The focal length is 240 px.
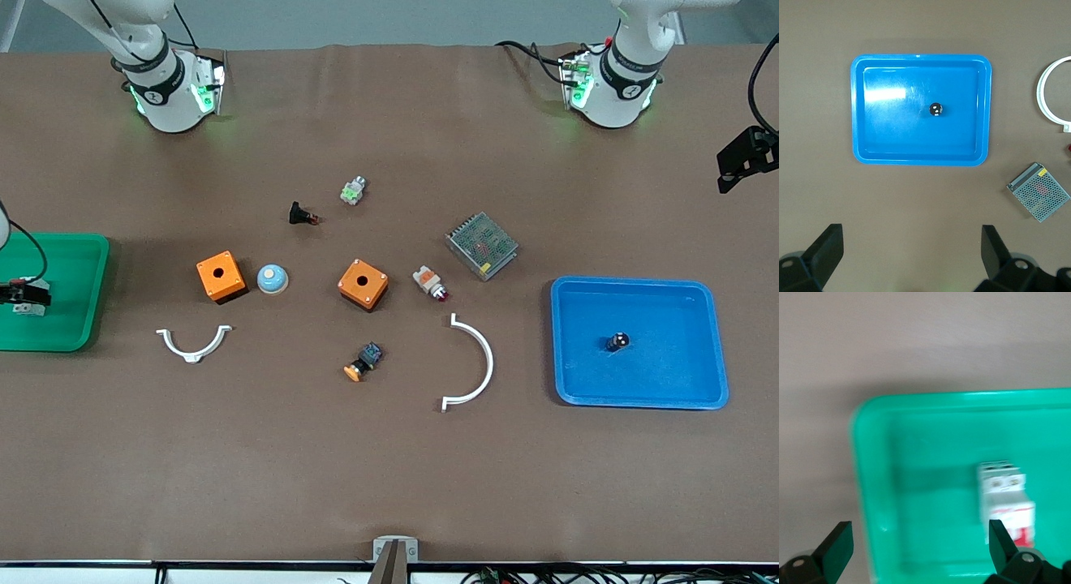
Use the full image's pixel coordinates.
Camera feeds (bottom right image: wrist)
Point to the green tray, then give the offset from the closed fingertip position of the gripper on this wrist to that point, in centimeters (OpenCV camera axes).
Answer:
(922, 475), offset (0.0, -1.9, 9.7)

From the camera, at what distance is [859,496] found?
0.900 feet

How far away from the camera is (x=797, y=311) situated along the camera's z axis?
0.723 ft

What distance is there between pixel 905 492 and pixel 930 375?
0.131 meters

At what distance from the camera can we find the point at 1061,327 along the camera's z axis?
21.3 cm

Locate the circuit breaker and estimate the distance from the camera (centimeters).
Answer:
(1005,505), 20.0 centimeters

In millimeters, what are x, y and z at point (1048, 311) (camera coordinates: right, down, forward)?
(114, -117, 210)

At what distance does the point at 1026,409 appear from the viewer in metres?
0.234

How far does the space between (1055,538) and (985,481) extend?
0.471ft

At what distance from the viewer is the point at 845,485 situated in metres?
0.271

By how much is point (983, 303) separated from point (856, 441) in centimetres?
17.4

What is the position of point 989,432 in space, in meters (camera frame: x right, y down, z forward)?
(0.068, -0.006, 0.243)

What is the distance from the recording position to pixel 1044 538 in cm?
27.8

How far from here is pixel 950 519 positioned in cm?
27.6

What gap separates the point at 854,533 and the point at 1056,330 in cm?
31.1

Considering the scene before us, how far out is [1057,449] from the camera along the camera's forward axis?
24.5cm

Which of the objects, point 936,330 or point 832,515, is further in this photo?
point 832,515

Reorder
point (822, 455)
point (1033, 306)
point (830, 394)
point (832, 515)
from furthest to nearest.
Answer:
point (832, 515) > point (822, 455) > point (830, 394) > point (1033, 306)
